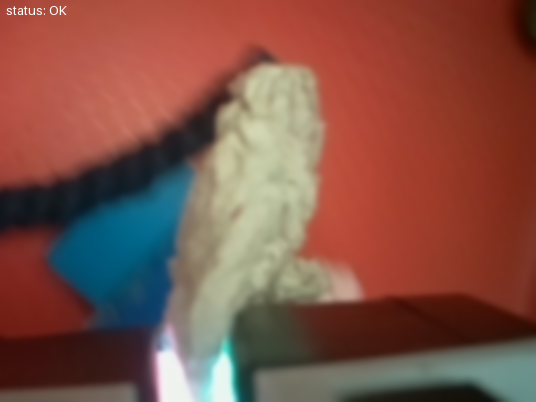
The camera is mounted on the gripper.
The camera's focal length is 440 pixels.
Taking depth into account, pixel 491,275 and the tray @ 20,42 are 9 inches apart.
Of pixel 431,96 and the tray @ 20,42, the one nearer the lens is the tray @ 20,42.
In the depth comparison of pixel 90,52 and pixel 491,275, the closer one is pixel 90,52.
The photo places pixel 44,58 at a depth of 6 inches.
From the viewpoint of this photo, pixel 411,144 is 8 inches away.
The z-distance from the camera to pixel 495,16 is 9 inches.
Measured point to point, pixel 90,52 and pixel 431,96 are 6 inches apart.
